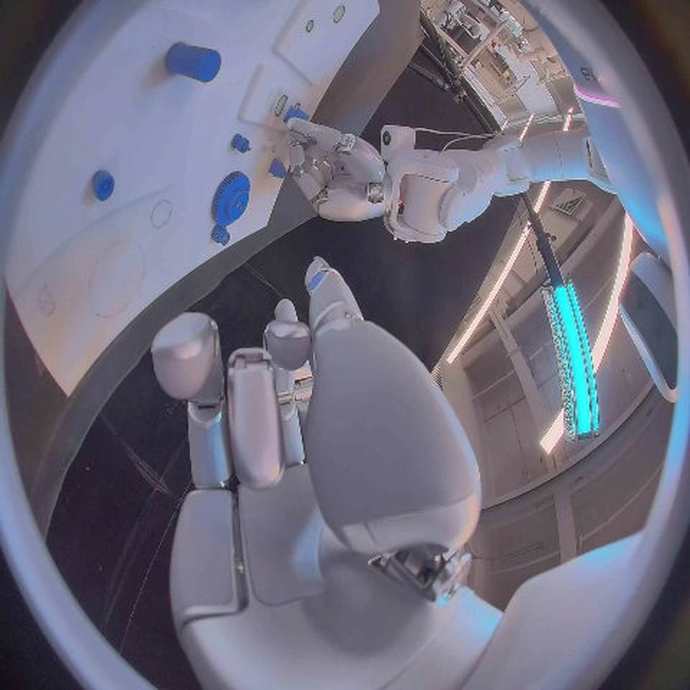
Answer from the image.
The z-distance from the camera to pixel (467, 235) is 101.2 cm.
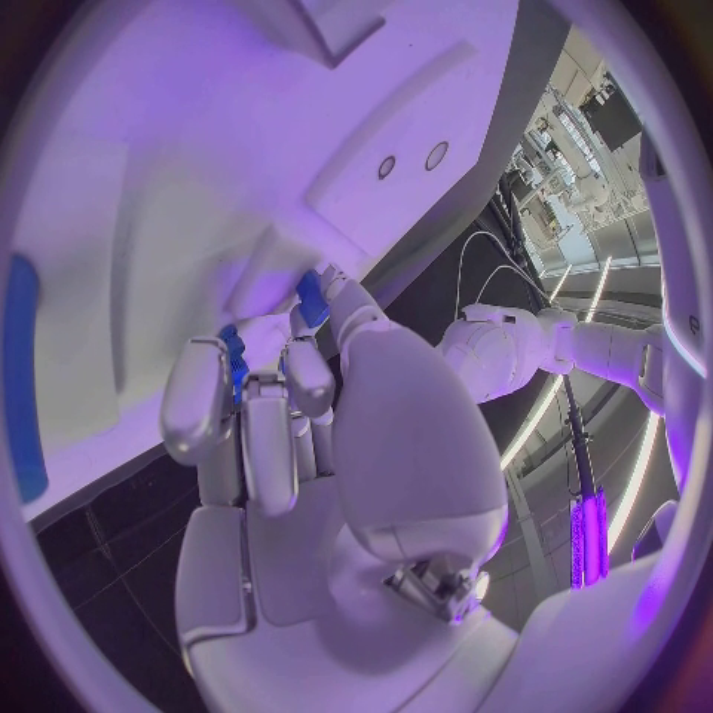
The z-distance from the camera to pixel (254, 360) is 19.8 cm.
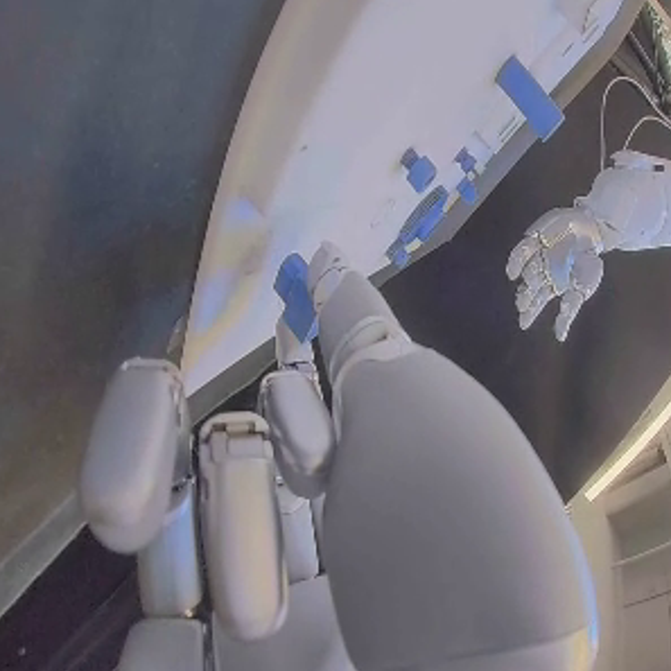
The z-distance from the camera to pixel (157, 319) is 11.0 cm.
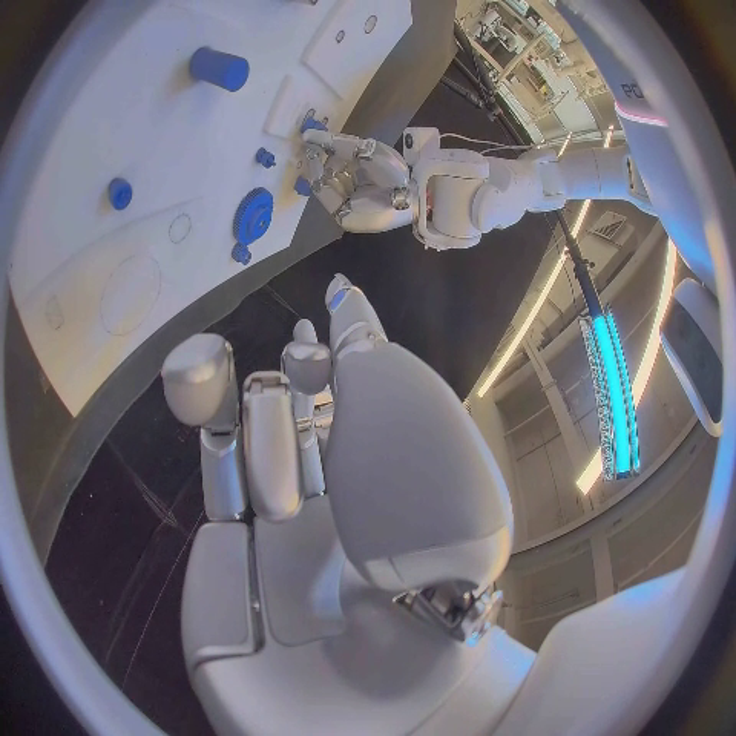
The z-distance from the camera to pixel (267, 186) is 20.4 cm.
